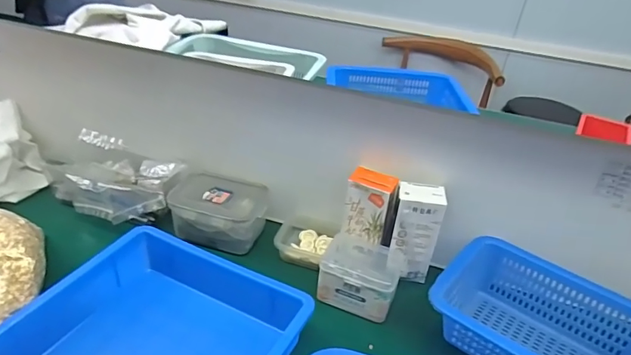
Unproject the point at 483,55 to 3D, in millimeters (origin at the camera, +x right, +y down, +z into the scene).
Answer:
(589, -422, 1647)

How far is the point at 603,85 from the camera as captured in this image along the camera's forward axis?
5.240 ft

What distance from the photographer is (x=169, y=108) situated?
82.6 centimetres

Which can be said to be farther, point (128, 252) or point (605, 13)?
point (605, 13)

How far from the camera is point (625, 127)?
966 mm

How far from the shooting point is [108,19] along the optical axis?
104.3cm

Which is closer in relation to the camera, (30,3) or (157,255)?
(157,255)

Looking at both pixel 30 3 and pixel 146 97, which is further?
pixel 30 3

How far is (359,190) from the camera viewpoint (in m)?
0.553

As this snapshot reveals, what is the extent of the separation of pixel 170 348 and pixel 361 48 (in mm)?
1681

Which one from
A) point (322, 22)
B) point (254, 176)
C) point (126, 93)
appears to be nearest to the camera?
point (254, 176)

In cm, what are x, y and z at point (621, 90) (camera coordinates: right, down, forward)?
(100.4, -28.0, 154.8)

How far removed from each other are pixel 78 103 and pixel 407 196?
1.888 ft

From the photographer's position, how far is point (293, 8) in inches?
78.85

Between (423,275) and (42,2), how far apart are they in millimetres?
1476

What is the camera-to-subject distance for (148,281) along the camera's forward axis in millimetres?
556

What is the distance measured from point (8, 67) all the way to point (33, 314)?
0.470m

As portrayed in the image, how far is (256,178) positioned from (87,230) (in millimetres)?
258

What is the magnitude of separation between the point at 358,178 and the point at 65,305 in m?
0.355

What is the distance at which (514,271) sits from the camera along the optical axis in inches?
22.05

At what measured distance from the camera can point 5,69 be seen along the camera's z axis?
0.723m

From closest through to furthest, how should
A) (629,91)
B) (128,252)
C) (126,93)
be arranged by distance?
(128,252) → (126,93) → (629,91)

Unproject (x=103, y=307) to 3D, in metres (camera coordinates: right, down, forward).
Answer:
(-0.242, 0.149, 0.507)
